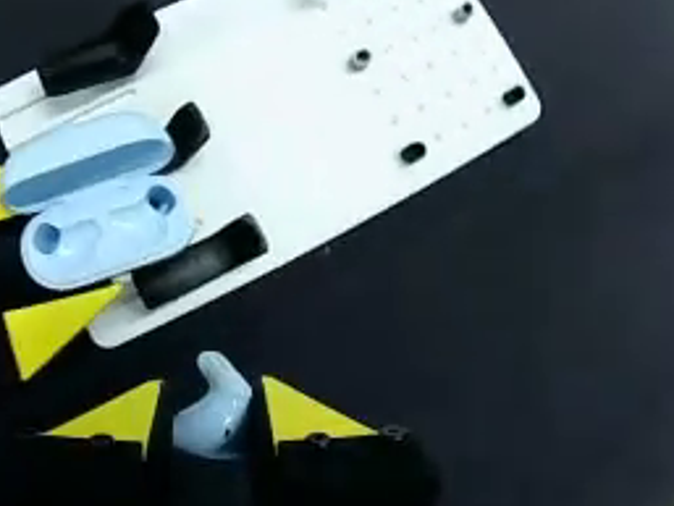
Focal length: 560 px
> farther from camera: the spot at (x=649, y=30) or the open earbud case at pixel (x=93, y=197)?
spot at (x=649, y=30)
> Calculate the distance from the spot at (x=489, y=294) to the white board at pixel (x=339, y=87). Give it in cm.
14.5
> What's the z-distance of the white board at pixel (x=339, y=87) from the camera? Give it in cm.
29.9
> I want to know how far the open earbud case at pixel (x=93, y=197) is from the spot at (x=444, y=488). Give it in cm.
26.2
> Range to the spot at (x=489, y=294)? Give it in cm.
31.5
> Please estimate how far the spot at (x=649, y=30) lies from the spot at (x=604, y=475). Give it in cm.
32.4
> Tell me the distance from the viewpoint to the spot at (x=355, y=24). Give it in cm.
30.3
